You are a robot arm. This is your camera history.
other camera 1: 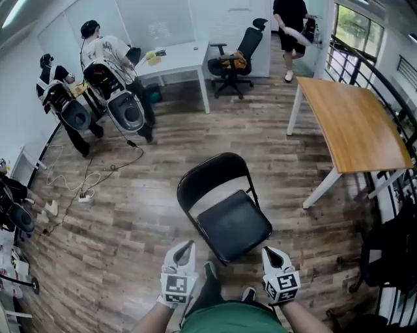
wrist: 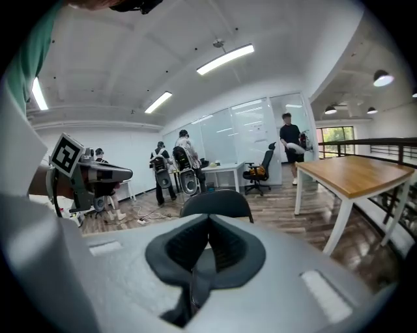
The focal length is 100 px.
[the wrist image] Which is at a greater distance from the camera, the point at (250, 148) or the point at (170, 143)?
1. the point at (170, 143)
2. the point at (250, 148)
1. the point at (170, 143)
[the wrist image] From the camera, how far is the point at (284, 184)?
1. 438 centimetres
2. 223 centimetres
2. 223 centimetres
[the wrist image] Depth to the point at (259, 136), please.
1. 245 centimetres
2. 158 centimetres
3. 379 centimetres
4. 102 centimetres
1. 245 centimetres
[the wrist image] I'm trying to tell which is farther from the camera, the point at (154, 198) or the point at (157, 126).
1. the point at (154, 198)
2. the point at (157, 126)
2. the point at (157, 126)
